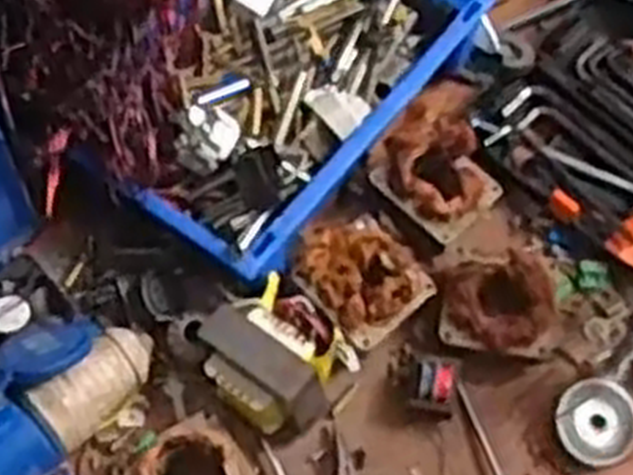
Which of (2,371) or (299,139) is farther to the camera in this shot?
(299,139)

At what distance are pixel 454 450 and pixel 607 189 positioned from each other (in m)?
0.247

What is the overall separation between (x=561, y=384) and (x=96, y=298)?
361 mm

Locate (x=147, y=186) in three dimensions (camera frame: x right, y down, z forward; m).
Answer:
(-0.121, -0.037, 0.827)

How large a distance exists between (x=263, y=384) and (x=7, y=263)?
0.237 m

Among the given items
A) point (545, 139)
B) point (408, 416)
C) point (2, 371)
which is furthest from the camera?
point (545, 139)

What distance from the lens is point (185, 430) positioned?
79.0 centimetres

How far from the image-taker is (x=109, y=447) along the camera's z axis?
0.834 metres

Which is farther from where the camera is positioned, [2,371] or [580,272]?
[580,272]

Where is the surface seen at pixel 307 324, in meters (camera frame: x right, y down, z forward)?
(-0.006, 0.062, 0.822)

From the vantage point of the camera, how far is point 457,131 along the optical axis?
89.2cm

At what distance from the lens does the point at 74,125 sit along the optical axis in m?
0.817

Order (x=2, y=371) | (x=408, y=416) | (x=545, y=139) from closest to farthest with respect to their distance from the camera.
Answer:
(x=2, y=371), (x=408, y=416), (x=545, y=139)

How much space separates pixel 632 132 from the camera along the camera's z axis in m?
0.953

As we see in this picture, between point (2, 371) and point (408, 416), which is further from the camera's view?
point (408, 416)

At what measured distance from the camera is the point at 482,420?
852mm

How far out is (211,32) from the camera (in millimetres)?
895

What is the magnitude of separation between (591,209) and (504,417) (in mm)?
183

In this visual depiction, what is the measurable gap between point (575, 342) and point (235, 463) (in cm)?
28.2

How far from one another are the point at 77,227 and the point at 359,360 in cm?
24.5

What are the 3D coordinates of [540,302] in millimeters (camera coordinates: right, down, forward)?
(166, 48, 853)

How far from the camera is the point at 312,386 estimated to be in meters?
0.798

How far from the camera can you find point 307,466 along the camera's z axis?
2.729 feet
